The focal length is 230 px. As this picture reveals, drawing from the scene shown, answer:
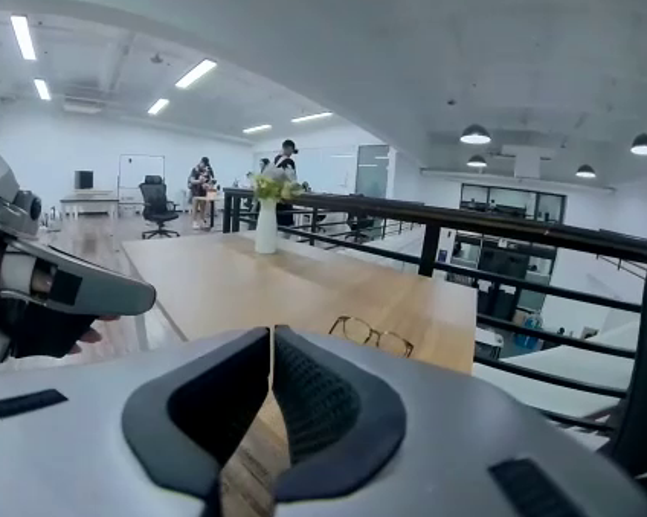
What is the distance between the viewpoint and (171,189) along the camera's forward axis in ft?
15.795

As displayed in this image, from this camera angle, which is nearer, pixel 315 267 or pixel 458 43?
pixel 315 267

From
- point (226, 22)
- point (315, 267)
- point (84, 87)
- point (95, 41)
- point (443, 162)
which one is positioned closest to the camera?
point (315, 267)

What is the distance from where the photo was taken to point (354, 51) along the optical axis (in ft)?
7.520

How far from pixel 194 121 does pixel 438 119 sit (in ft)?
19.571

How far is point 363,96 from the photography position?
2.910 meters

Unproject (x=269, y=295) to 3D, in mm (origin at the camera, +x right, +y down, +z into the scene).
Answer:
(-142, 101, 612)

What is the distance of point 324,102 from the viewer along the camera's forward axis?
98.69 inches

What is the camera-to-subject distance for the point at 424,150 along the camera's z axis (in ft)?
17.675

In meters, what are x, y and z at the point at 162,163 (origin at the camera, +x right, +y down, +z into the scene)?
(-4.035, -2.308, 4.548)

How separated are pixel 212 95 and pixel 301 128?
8.396 ft

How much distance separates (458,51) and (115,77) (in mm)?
6476

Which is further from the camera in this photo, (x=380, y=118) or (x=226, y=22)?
(x=380, y=118)

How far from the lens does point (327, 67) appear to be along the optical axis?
7.156ft

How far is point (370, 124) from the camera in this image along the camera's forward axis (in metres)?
3.366

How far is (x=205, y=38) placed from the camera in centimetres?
108.4

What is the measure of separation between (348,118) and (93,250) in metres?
4.261

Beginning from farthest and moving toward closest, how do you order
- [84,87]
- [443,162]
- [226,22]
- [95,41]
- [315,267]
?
[443,162] > [84,87] > [95,41] > [226,22] > [315,267]

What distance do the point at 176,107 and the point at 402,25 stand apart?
215.64 inches

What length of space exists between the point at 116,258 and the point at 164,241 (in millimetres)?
2393

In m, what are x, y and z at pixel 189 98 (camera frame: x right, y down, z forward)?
(-3.125, -3.835, 4.054)

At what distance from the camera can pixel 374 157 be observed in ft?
17.127

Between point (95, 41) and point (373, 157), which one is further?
point (373, 157)
